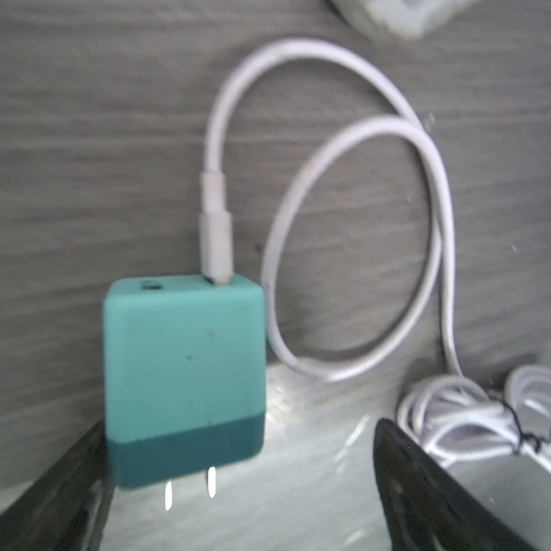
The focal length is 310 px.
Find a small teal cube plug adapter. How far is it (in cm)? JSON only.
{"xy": [186, 343], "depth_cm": 7.1}
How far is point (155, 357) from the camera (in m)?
0.069
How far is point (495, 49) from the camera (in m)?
0.123
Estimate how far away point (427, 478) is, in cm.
7.0
